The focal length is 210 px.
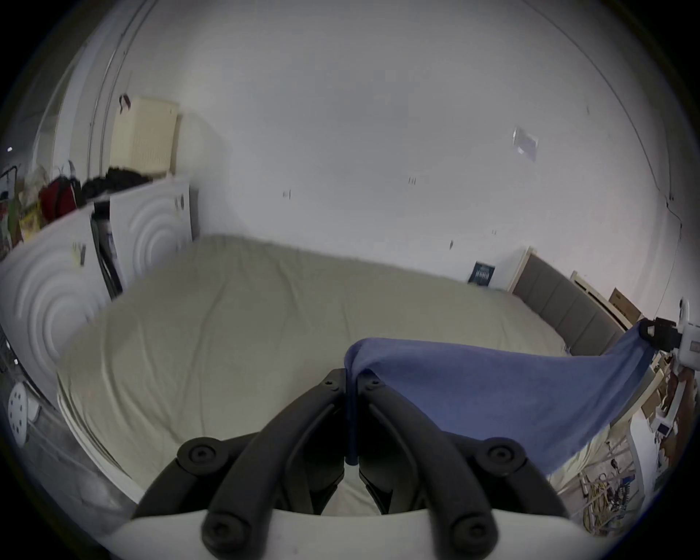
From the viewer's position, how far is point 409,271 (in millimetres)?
1106

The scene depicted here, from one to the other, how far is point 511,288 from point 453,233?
0.635m

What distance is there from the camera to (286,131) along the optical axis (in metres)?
0.869

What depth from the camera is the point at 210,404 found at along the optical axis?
318mm

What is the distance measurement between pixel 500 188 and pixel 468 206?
0.260 metres

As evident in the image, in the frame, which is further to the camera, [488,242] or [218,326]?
[488,242]

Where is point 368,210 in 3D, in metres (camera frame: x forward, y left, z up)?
(1.069, -0.096, 0.375)

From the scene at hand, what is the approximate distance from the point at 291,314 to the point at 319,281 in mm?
239

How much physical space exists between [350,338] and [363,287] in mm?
313

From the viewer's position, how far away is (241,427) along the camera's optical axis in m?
0.302

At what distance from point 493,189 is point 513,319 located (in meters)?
0.749

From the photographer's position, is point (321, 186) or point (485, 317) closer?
point (485, 317)

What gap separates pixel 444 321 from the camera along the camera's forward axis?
2.451 ft

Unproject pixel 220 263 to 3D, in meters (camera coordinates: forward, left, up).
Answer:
(0.782, 0.560, 0.076)

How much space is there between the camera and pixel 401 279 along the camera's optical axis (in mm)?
1002

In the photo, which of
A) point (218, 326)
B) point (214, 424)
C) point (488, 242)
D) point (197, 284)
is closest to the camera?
point (214, 424)

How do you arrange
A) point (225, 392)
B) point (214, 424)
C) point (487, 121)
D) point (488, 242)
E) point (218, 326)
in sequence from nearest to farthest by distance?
point (214, 424) < point (225, 392) < point (218, 326) < point (487, 121) < point (488, 242)

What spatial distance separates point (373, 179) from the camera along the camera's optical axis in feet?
3.249

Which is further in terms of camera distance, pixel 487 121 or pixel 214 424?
pixel 487 121

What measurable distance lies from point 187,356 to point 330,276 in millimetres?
620

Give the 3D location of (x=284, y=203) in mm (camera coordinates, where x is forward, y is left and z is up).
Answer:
(1060, 363, 425)

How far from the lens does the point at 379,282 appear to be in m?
0.921

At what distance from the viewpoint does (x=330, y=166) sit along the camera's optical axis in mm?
965
